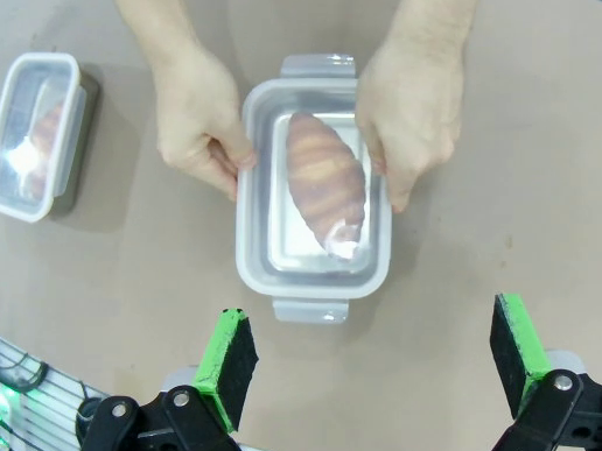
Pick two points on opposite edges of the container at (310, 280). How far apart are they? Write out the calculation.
Physical span ≈ 25.9 cm
Edge pixels: (311, 321), (318, 55)
Span in the image = √((318 − 311)² + (321 − 55)²) = 266 px
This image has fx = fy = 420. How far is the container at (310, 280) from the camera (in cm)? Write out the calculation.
Distance = focal length × physical span ÷ span in the image = 420 × 25.9 ÷ 266 = 40.9 cm
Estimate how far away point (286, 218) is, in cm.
40.8
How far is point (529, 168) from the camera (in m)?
0.416
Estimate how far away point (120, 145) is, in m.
0.420
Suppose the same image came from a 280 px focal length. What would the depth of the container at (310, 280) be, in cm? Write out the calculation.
Distance = focal length × physical span ÷ span in the image = 280 × 25.9 ÷ 266 = 27.3 cm
